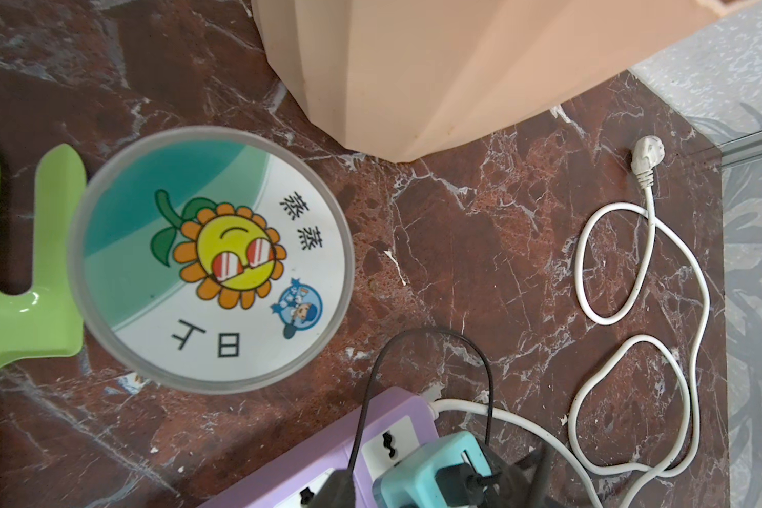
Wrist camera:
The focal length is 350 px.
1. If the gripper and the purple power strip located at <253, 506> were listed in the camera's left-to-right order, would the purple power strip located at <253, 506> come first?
Yes
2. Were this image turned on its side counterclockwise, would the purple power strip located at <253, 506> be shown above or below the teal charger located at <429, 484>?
Below
